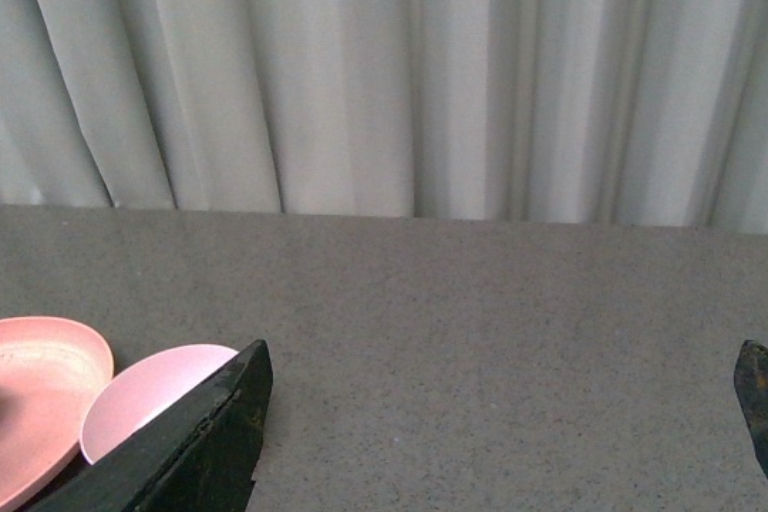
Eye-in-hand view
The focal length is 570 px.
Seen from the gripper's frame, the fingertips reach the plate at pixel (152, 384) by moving 24.1 centimetres to the left, 26.2 centimetres down and 24.7 centimetres forward.
